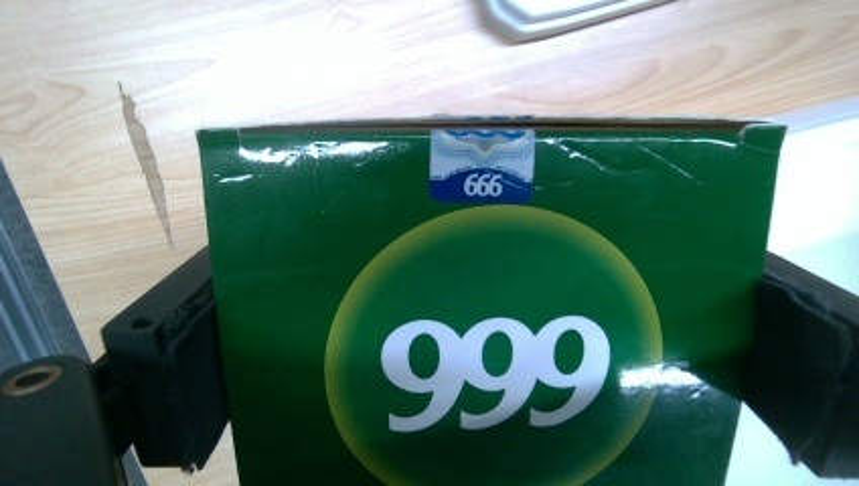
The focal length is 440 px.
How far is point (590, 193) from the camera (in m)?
0.07
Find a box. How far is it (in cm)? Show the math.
Location: (487, 274)
Edge pixels: (217, 300), (752, 300)
Apparent span = 752 − 217 = 535 px
Actual span ≈ 8.5 cm
Depth = focal length × actual span / apparent span = 440 × 8.5 / 535 = 7.0 cm
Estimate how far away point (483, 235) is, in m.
0.07
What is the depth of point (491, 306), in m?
0.07
